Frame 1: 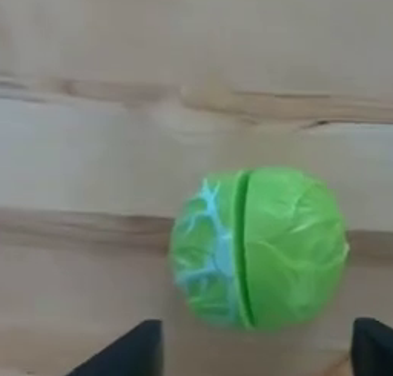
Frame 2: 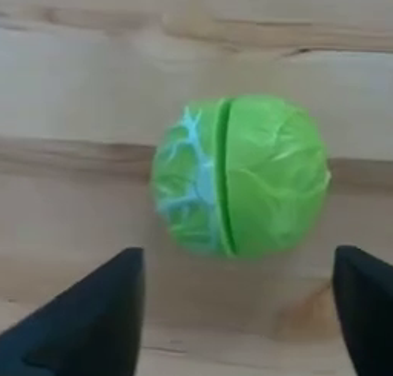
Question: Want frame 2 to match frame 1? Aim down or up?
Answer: Up

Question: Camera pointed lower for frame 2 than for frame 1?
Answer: Yes

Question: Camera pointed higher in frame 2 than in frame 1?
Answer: No

